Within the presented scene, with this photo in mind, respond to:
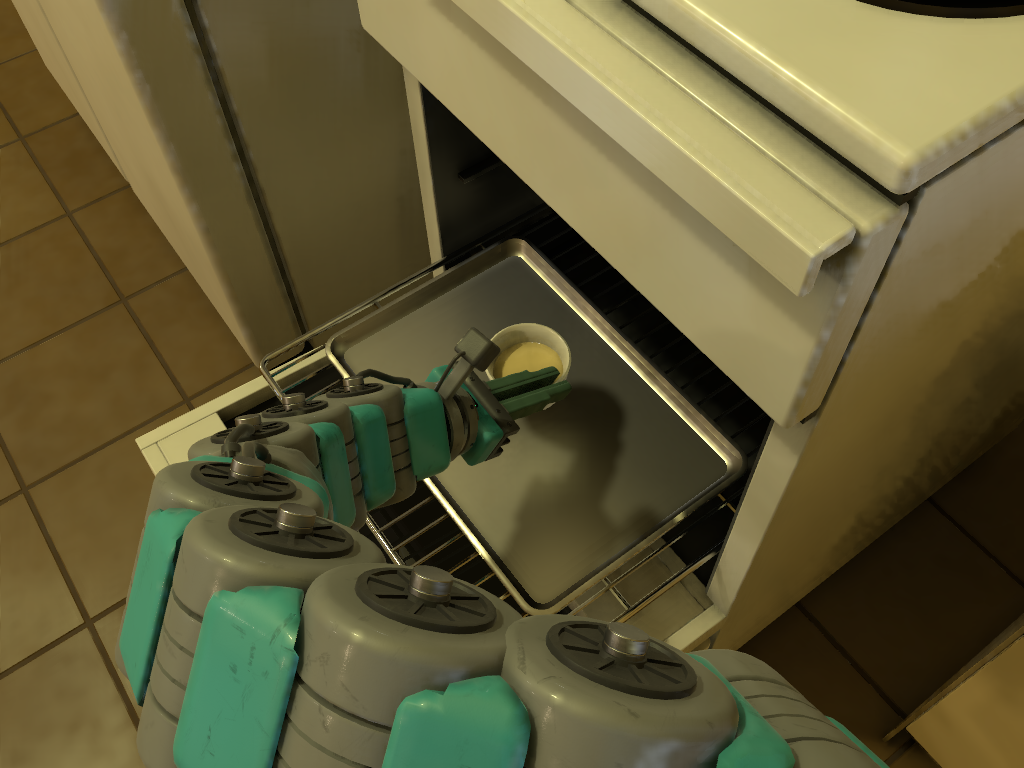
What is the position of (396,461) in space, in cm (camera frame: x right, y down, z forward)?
(-8.5, 5.7, 68.9)

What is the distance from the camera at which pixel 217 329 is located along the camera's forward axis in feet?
4.934

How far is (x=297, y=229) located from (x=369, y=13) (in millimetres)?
403

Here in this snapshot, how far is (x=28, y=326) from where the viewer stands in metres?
1.518

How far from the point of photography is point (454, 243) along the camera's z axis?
1.095 m

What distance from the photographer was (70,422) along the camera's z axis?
141.3cm

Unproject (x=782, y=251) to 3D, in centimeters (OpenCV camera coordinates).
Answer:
(13.2, -6.5, 45.9)

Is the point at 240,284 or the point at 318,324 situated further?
the point at 318,324

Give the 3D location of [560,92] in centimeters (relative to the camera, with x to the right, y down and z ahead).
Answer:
(2.9, -17.3, 55.7)

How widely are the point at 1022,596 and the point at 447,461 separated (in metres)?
0.895

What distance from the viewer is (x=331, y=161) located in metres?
1.126

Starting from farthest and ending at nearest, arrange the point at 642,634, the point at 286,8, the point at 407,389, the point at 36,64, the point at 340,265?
the point at 36,64 → the point at 340,265 → the point at 286,8 → the point at 407,389 → the point at 642,634

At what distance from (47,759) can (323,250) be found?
2.335ft

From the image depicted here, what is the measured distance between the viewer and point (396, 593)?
331mm

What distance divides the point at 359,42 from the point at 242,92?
142 millimetres

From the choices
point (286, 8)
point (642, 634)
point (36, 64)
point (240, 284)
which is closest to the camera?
point (642, 634)

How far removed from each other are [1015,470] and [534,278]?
771 millimetres

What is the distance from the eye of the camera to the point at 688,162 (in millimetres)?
486

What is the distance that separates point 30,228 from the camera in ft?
5.377

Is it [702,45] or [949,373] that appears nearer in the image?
[702,45]

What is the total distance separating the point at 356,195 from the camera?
3.904ft

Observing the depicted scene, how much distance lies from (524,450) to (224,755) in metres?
0.629

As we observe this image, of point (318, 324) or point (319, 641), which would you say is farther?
point (318, 324)
